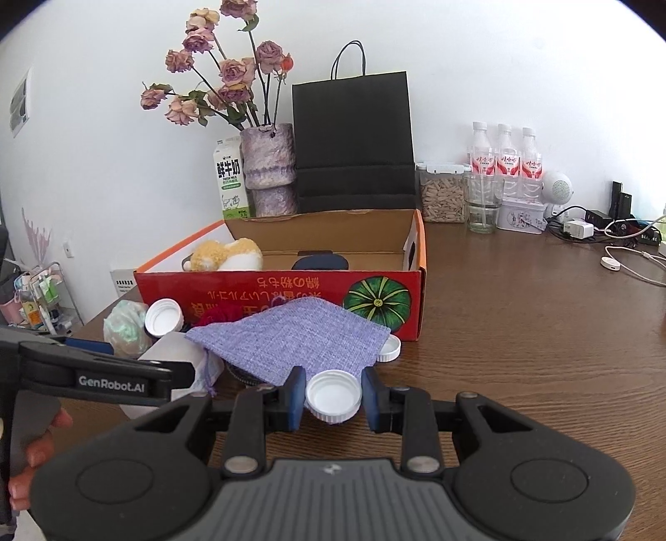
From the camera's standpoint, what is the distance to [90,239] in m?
1.073

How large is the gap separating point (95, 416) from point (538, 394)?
38.9 centimetres

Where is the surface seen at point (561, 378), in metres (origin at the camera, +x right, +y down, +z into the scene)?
(0.196, 0.067, 0.207)

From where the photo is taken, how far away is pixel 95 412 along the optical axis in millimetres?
217

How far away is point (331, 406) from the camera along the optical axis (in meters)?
0.120

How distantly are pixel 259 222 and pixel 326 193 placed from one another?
0.694 ft

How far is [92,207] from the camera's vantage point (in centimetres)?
98.6

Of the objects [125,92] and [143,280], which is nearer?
[143,280]

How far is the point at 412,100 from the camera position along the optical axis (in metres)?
0.596

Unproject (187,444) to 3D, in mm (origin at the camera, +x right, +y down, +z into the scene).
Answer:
(-34, 34, 61)

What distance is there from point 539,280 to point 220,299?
16.04 inches

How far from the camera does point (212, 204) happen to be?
855 mm

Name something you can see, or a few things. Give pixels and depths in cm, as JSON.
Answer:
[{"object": "black paper bag", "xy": [354, 142], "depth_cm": 58.5}, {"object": "white bottle cap", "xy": [333, 393], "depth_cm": 12.5}, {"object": "purple burlap pouch", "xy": [300, 337], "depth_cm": 22.1}, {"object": "jar", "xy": [443, 196], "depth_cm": 59.4}, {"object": "red cardboard box", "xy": [283, 291], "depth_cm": 28.0}]

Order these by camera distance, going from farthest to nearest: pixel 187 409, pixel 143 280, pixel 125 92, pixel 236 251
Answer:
pixel 125 92
pixel 236 251
pixel 143 280
pixel 187 409

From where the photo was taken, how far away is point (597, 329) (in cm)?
25.1

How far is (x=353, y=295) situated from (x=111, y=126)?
3.849 feet

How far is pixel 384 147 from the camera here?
570 mm

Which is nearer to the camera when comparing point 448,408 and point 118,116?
point 448,408
